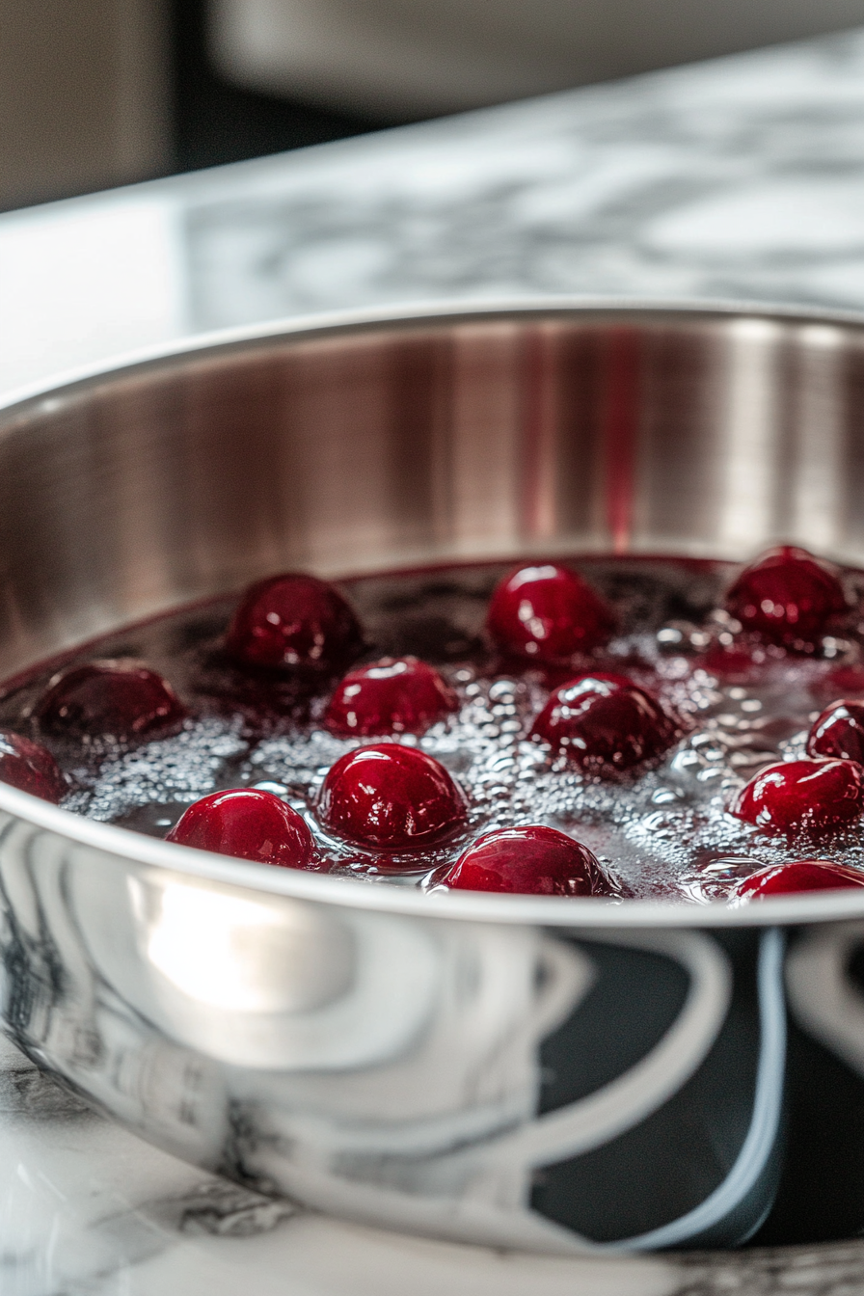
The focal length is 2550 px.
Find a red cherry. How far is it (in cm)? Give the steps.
Location: (528, 865)
Edge pixels: (456, 861), (601, 869)
Size in the image = √((601 - 456)² + (869 - 861)²) = 145 px
Physical size ≈ 2.0 cm
Depth = focal length · physical size / size in the image = 2550 · 2.0 / 145 = 35.2 cm
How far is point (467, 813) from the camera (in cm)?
40.8
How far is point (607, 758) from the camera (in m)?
0.425
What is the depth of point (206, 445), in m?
0.518
